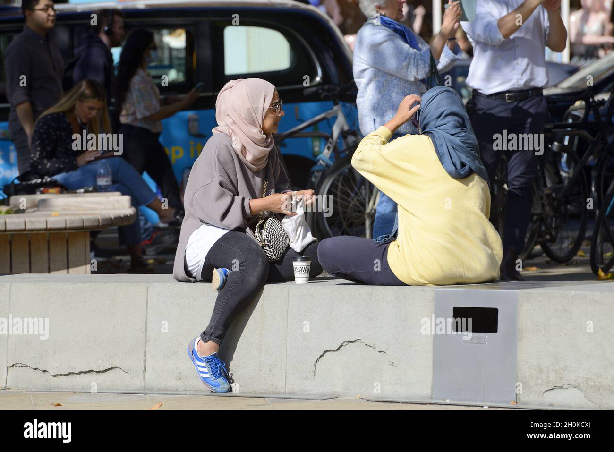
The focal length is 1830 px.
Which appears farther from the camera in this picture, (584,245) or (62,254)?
(584,245)

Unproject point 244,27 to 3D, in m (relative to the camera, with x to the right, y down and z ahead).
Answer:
(-0.56, -1.79, 16.56)

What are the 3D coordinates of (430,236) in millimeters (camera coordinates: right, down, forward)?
(564, 50, 8359)

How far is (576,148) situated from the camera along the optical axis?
47.4ft

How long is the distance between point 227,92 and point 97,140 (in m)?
6.05

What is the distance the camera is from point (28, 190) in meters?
14.0

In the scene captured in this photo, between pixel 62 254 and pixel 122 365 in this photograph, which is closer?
pixel 122 365

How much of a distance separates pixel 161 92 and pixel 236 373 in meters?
8.05

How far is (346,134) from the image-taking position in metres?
15.1

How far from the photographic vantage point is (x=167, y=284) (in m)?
8.99

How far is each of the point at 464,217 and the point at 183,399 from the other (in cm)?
158

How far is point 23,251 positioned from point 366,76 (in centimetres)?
237

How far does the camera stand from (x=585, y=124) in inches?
540

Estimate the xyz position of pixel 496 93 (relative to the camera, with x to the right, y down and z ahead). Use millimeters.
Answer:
(1194, -835, 11523)

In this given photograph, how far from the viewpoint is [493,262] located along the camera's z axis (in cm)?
868

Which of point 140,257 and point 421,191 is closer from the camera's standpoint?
point 421,191

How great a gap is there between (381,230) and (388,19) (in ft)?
4.27

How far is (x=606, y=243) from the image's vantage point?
531 inches

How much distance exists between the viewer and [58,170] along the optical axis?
14727 mm

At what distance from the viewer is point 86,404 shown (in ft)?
27.9

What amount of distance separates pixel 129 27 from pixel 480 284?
28.2 ft
